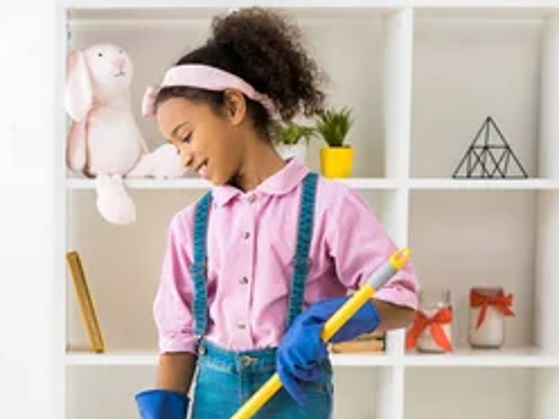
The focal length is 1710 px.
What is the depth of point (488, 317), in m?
3.689
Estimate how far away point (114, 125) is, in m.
3.549
